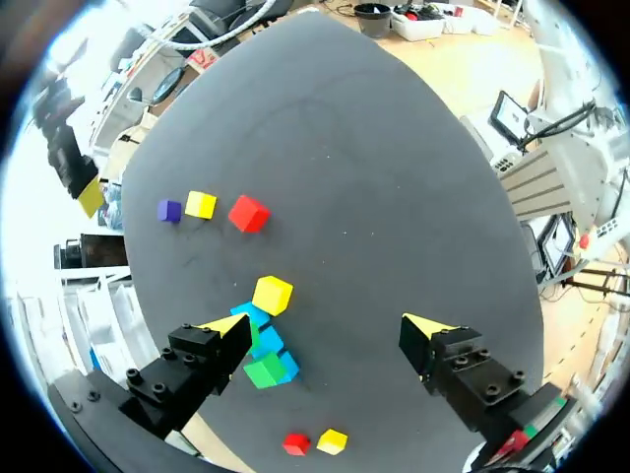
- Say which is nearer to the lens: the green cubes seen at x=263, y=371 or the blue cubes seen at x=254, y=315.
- the green cubes
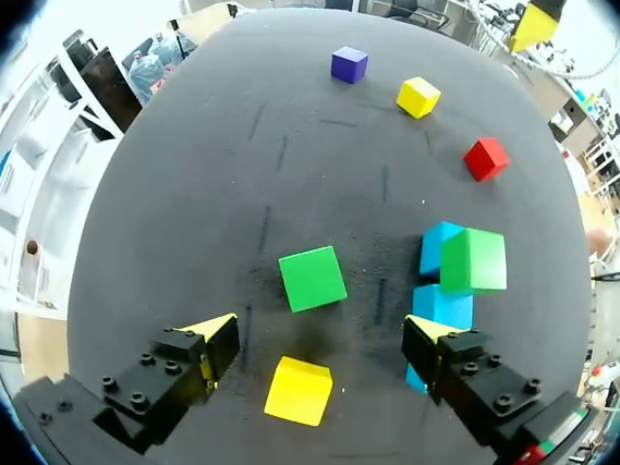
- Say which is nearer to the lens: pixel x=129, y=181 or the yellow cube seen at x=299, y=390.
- the yellow cube seen at x=299, y=390
